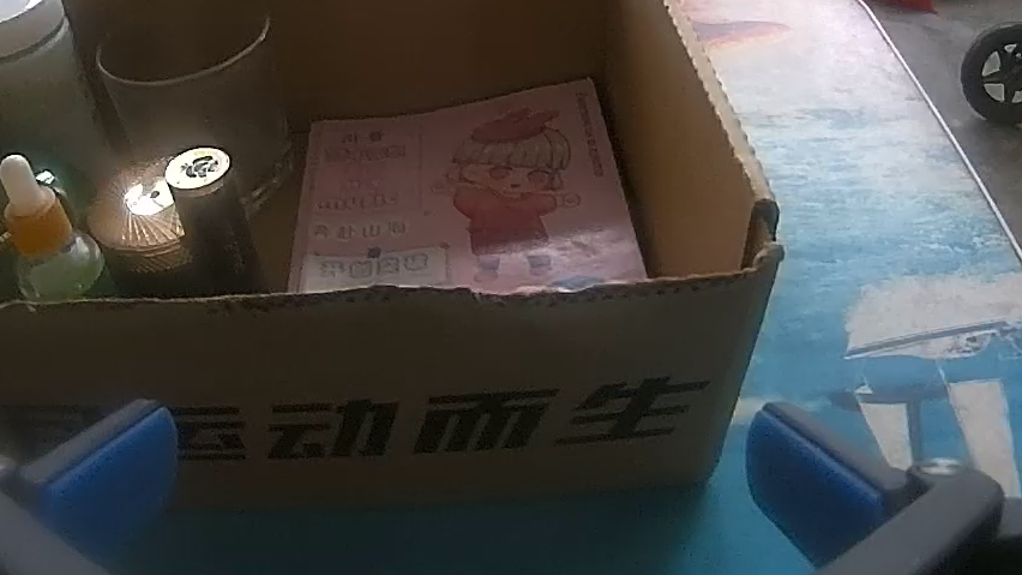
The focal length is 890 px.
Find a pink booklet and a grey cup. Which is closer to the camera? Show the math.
Pink booklet: at (470, 185), depth ≈ 35.9 cm
Grey cup: at (190, 103), depth ≈ 31.8 cm
Depths: 31.8 < 35.9
Answer: grey cup
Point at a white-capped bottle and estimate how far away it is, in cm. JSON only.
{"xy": [11, 55], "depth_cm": 32.9}
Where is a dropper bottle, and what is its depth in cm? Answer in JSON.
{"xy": [43, 234], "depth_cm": 26.1}
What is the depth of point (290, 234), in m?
0.357
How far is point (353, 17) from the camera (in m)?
0.402
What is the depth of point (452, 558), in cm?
25.5
